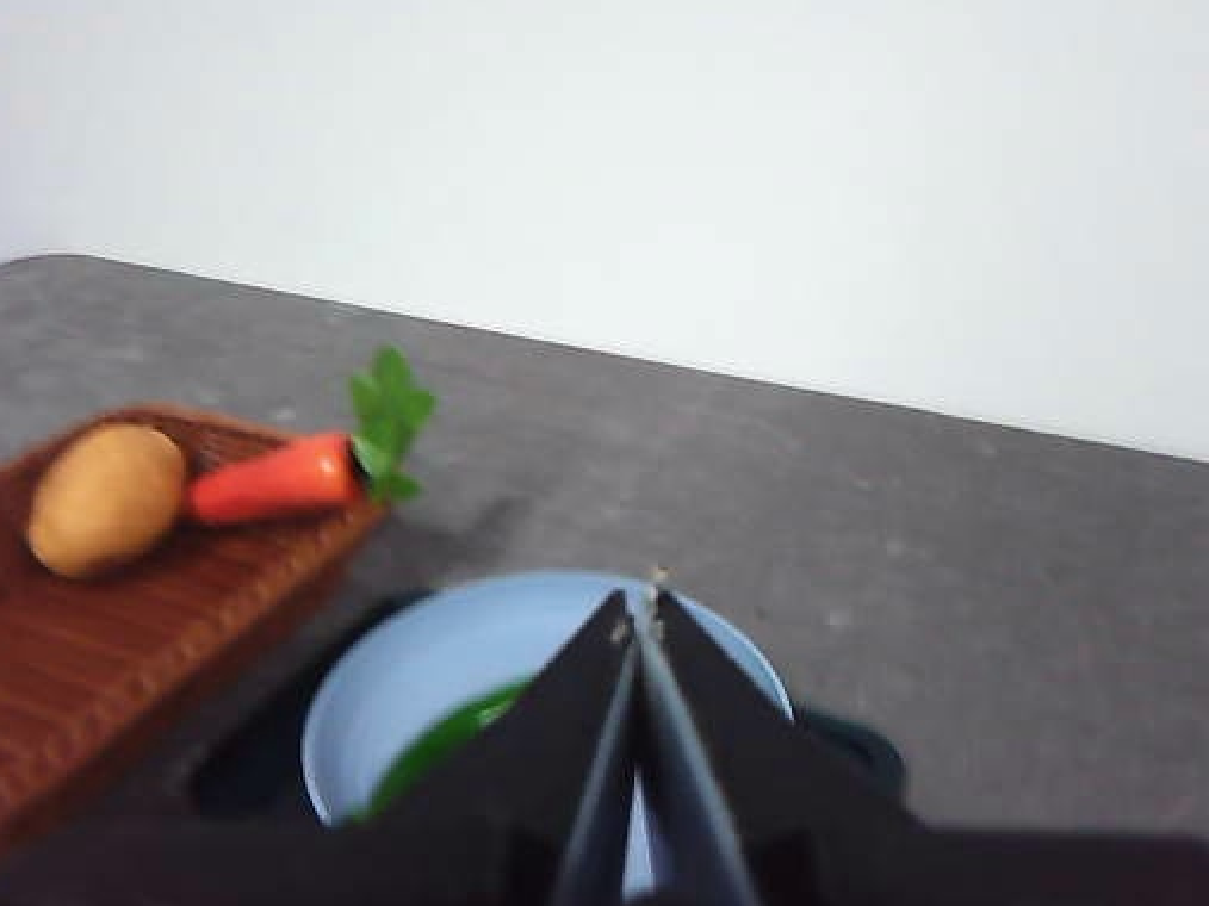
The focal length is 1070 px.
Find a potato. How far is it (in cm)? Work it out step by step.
Location: (108, 497)
Edge pixels: (57, 458), (155, 545)
Size in pixels = √((155 − 57)² + (545 − 458)²) = 131 px
True size ≈ 6.3 cm
Depth = focal length × true size / size in pixels = 1070 × 6.3 / 131 = 51.5 cm
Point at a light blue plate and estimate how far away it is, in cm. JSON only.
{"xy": [485, 635], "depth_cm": 50.5}
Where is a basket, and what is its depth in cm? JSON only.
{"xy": [13, 683], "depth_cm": 48.4}
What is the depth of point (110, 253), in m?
0.993
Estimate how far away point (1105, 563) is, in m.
0.608
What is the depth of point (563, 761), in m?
0.088
